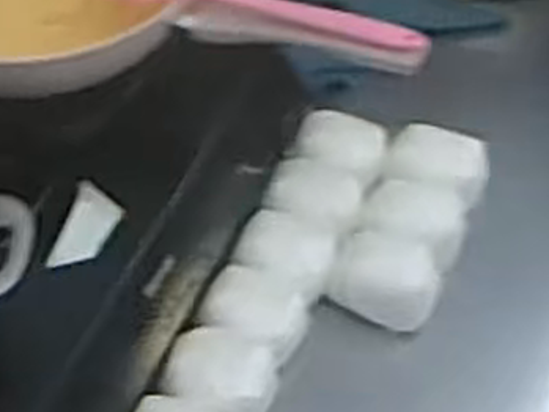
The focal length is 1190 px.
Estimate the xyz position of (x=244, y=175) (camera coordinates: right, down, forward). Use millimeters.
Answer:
(-26, -26, 1017)

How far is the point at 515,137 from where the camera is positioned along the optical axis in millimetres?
1140

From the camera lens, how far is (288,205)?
3.399 feet

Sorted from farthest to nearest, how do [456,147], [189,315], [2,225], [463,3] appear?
[463,3] > [456,147] > [189,315] > [2,225]

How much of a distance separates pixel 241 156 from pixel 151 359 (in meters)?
0.20

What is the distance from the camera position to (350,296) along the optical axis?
1004mm

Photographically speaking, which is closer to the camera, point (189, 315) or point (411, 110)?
point (189, 315)

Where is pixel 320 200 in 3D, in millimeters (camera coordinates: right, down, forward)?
(39, -5, 1042)

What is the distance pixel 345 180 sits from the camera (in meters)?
1.06

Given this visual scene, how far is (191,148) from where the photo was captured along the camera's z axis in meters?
0.99

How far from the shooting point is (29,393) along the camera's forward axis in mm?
824

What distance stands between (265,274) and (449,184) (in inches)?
7.39

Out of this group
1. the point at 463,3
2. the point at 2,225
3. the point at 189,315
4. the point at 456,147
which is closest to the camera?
the point at 2,225

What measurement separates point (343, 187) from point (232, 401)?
0.24m

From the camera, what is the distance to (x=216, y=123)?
101.2 cm

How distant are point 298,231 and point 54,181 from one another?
213 mm

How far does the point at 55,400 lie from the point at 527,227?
46.8 cm

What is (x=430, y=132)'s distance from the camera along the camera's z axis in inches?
43.38

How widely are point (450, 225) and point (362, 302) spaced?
0.335 feet

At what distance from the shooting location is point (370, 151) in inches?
42.55

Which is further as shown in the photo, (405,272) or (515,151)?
(515,151)

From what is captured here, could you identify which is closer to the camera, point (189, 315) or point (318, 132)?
point (189, 315)

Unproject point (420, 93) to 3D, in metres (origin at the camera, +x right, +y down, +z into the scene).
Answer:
(0.140, -0.109, 1.183)
